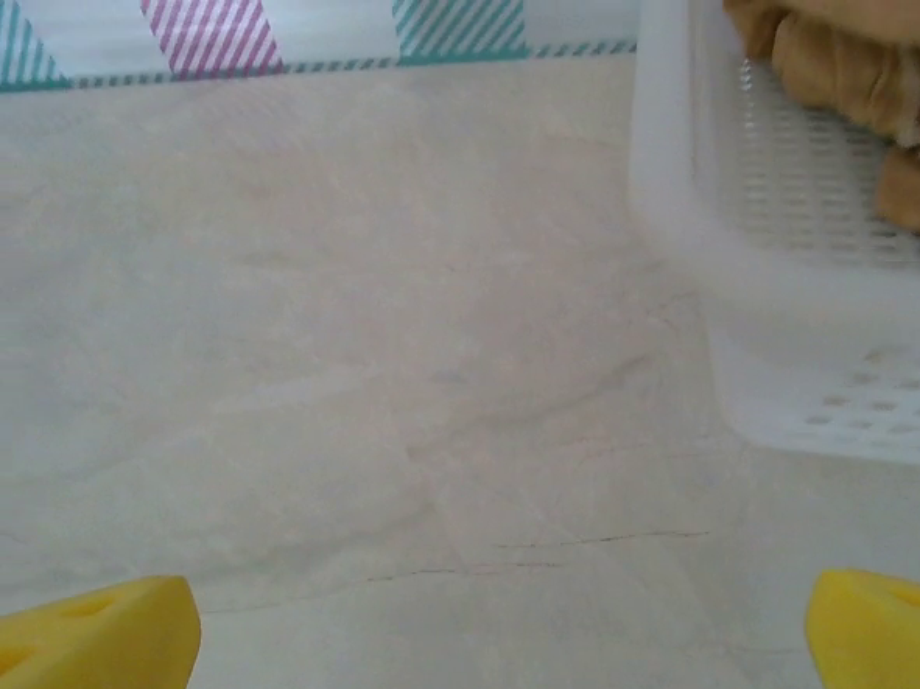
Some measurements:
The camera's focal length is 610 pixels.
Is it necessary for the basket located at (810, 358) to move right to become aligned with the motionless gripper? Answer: no
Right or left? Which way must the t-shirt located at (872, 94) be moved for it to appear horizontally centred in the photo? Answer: left
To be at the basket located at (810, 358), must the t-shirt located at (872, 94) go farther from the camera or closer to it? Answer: closer
